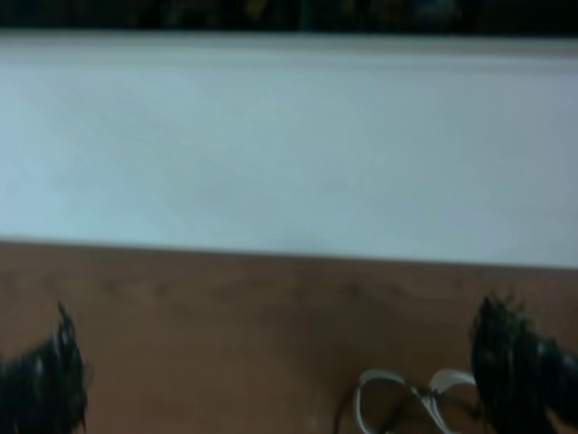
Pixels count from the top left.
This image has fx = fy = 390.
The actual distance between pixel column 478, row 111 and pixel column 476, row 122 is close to 17mm.
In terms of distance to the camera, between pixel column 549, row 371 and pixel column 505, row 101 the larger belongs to pixel column 505, row 101.
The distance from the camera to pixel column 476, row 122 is 583mm.
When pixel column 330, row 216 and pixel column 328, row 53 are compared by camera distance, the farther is pixel column 330, row 216.
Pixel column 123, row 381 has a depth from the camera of 536mm.
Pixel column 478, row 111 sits 573mm from the camera.
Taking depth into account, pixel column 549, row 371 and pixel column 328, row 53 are 520mm apart.
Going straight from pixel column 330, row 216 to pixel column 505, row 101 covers 310mm.
